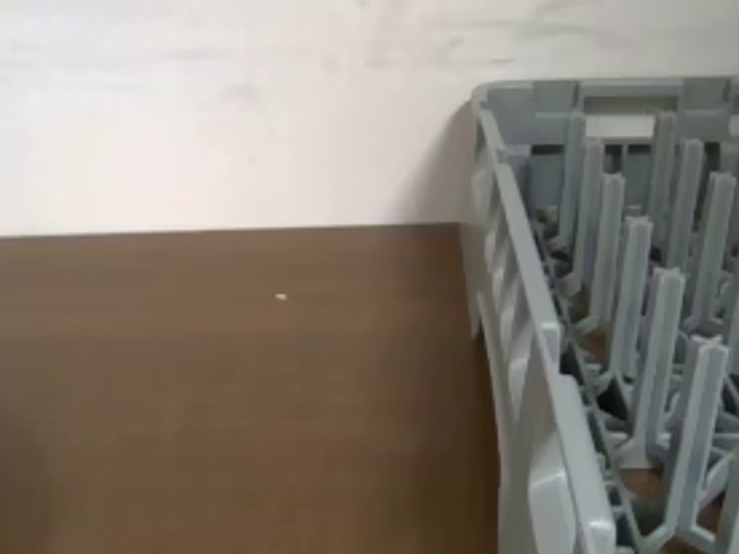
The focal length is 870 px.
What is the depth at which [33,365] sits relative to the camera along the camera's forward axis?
0.477 metres

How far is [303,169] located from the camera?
0.619 metres

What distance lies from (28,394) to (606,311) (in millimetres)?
312

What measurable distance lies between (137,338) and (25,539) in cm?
16.6

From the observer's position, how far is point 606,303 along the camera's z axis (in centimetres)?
47.9

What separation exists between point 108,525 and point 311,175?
1.062 ft

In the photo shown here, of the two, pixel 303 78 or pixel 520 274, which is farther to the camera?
pixel 303 78

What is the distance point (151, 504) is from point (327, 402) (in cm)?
10.5

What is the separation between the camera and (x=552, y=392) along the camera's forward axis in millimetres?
241

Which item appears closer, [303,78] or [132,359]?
[132,359]

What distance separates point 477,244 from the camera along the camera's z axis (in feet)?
1.558

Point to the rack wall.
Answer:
(539, 517)

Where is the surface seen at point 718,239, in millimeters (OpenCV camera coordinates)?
(197, -21, 495)

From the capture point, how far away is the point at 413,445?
40.2 cm

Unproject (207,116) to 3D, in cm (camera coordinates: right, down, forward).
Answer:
(-11.1, -11.0, 60.2)

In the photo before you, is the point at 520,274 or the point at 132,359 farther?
the point at 132,359

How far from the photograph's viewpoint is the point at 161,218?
0.636 meters

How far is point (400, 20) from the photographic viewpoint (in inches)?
22.58
